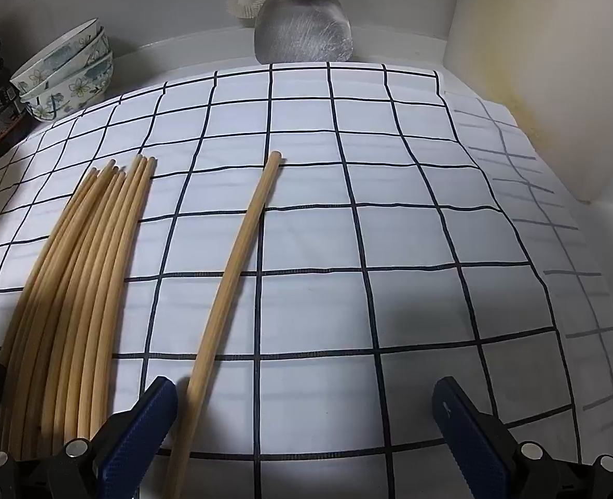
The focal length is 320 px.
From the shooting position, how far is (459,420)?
0.258 feet

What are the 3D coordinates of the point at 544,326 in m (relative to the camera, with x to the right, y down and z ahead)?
(0.116, 0.032, 0.120)

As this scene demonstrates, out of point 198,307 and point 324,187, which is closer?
point 198,307

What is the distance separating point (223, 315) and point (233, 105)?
0.562 ft

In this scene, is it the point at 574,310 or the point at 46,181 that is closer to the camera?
the point at 574,310

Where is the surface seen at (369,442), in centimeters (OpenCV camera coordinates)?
(2.3, 6.7, 9.6)

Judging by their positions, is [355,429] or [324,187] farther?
[324,187]

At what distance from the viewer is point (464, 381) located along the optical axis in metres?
0.109

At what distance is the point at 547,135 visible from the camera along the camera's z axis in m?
0.211

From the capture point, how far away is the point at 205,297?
0.132m

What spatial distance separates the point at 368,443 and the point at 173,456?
71mm

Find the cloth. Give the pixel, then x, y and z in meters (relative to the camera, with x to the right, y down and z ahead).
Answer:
(381, 309), at (0.031, 0.024, 0.129)

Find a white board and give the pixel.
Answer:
(562,75)

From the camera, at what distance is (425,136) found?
21.6 cm

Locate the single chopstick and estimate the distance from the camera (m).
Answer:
(226,309), 0.128 m

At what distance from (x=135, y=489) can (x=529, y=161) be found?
31.2cm

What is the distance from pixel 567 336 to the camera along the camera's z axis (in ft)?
0.388

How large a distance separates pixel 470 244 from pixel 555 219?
9.4cm

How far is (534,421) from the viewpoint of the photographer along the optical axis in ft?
0.309

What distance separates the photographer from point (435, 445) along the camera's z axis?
0.094 meters
